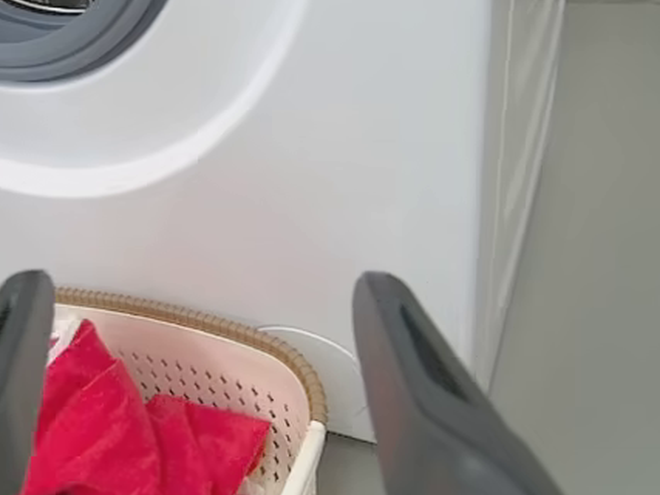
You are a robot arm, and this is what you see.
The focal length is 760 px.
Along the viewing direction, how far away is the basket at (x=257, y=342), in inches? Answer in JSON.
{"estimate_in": 19.4}

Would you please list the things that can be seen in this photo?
A white front-loading machine, a basket with a tan rim, red cloth, a grey surface beside the machine and two dark gripper fingers are in view.

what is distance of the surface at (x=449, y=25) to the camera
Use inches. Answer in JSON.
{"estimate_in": 13.0}

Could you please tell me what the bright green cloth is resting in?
The bright cloth is actually red, and it is resting in a laundry-style basket.

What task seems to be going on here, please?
Handling laundry by a machine

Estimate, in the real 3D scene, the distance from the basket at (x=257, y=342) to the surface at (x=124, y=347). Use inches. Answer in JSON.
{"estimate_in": 4.5}

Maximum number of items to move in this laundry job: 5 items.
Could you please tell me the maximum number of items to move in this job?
5 items

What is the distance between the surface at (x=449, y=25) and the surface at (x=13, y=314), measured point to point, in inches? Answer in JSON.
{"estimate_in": 11.0}

